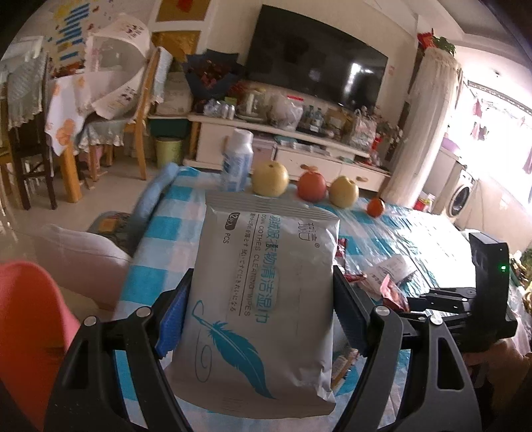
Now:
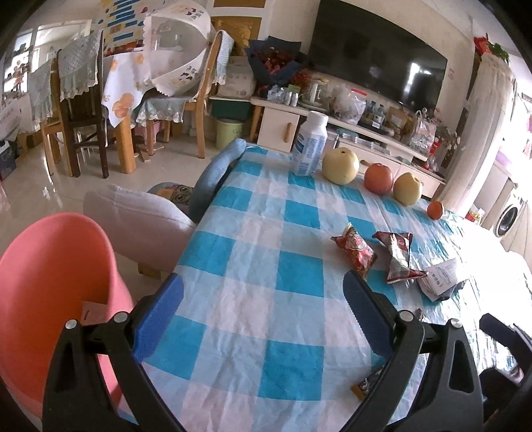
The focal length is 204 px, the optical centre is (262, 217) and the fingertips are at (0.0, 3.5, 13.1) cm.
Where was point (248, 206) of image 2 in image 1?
[177, 235]
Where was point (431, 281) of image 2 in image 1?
[371, 282]
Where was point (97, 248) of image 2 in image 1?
[49, 291]
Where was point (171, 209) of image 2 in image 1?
[108, 246]
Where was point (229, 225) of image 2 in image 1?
[160, 256]
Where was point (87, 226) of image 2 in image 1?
[36, 271]
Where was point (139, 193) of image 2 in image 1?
[80, 234]
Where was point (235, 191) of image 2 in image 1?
[165, 221]
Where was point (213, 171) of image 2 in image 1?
[145, 201]
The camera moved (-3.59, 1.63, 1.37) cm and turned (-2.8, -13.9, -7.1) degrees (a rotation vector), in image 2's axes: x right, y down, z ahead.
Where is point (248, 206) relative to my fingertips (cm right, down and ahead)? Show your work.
In image 1: (177, 235)
Lens distortion: too large to triangulate
Depth by eye: about 30.1 cm
Right of the camera = (x - centre x) * depth / focal length = (248 - 262) * 30.1 / 204 = -2.1 cm
Down from the camera = (y - centre y) * depth / focal length = (206 - 217) * 30.1 / 204 = -1.6 cm
From the fingertips = (right, down, depth) - fingertips = (-2.1, -1.6, 30.1) - (0.0, 3.5, 13.1) = (-2.1, -5.1, 17.0) cm
Between the fingers? no
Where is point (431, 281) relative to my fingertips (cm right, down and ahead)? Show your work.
In image 1: (371, 282)
Lens distortion: too large to triangulate
Depth by eye: about 21.2 cm
Right of the camera: about 24.7 cm
Down from the camera: about 9.4 cm
From the fingertips = (right, down, depth) - fingertips = (24.7, 9.4, 21.2) - (0.0, 3.5, 13.1) = (24.7, 5.9, 8.1) cm
Between the fingers? no
